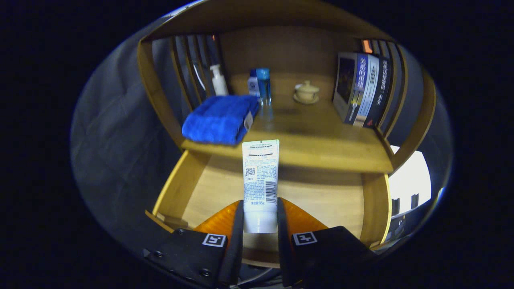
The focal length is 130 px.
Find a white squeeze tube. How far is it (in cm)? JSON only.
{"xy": [260, 184], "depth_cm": 13.2}
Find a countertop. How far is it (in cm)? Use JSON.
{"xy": [321, 136], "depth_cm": 28.4}
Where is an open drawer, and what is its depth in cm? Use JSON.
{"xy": [209, 188], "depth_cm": 32.0}
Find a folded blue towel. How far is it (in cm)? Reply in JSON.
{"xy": [219, 118], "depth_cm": 28.4}
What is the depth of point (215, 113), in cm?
30.4
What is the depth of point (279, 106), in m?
0.414
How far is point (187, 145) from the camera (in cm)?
31.0
